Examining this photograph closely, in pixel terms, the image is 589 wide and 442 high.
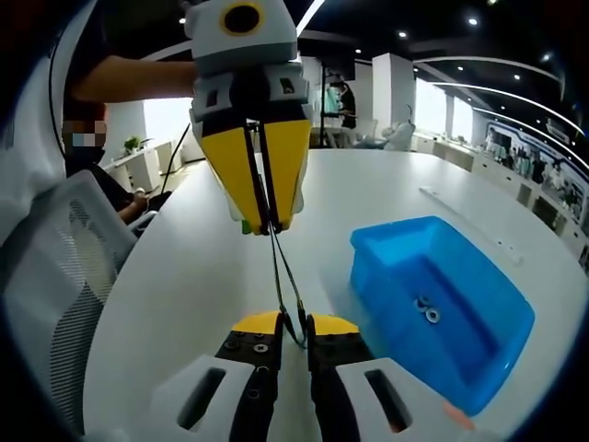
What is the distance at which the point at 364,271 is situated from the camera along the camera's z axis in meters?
0.146

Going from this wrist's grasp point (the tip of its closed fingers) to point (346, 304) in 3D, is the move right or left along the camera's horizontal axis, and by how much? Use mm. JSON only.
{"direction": "right", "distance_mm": 40}

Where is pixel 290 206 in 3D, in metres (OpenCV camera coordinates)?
(-0.002, -0.007, 0.071)

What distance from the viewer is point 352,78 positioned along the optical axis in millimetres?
1332

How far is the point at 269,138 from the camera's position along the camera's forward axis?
0.078m

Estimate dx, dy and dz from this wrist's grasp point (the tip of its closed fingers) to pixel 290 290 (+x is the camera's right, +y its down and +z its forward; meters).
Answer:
(-0.010, -0.001, 0.046)

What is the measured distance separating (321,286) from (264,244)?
0.295ft

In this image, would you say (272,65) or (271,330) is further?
(272,65)

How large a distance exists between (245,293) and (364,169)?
459 millimetres

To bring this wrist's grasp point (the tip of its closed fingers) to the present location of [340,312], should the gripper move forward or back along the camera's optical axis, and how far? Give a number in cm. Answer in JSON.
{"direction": "forward", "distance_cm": 2.3}

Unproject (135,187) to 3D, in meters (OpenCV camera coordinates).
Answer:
(-2.630, -0.609, 2.329)

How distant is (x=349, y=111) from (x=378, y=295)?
2.229 m

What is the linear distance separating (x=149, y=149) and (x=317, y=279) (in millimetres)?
3433

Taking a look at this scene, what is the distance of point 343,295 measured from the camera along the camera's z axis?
164 mm

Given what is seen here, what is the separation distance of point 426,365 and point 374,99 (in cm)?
450.3

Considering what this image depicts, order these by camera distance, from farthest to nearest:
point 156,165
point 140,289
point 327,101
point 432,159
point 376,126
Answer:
point 376,126
point 156,165
point 327,101
point 432,159
point 140,289

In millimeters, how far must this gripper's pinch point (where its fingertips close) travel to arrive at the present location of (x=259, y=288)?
61

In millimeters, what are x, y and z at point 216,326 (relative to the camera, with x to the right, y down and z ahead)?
(-66, 84, 135)

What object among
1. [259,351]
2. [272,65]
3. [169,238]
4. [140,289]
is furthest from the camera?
[169,238]

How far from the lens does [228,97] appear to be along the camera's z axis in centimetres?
9.0

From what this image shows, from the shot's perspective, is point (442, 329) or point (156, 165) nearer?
point (442, 329)

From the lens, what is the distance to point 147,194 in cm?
237.4

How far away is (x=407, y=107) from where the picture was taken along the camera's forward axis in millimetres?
2933

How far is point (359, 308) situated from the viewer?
0.493 feet

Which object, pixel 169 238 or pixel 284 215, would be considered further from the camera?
pixel 169 238

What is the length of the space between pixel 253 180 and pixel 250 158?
11 mm

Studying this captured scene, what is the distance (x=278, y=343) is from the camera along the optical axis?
0.073m
